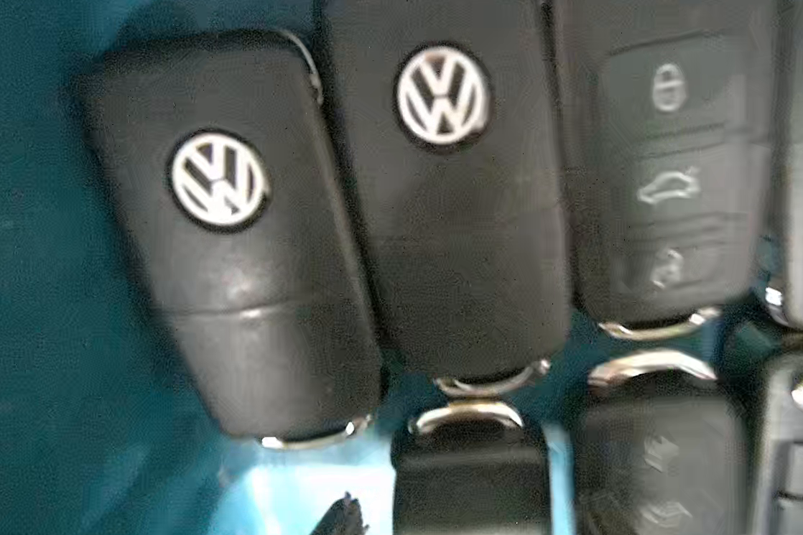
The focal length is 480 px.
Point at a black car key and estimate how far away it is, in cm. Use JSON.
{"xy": [206, 121], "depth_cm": 6.5}
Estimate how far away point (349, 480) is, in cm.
10.8
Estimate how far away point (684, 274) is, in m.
0.078
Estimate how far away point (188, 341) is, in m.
0.075
